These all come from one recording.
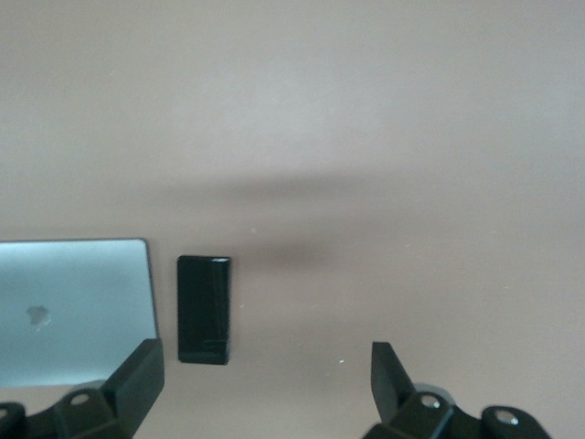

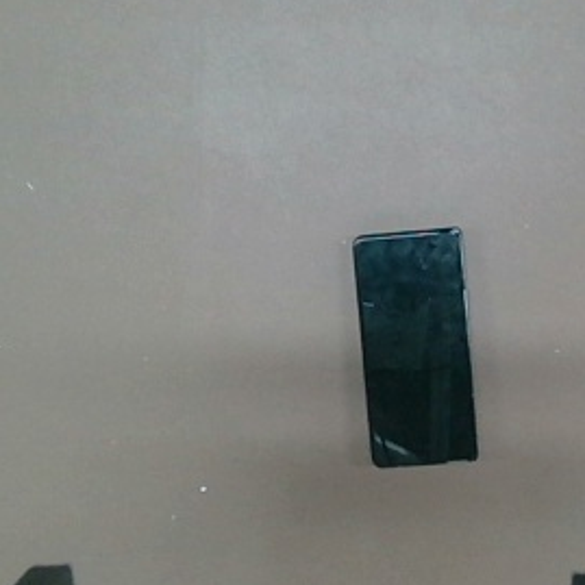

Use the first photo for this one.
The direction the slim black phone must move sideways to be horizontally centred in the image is right.
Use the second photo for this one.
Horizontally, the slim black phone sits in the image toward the right.
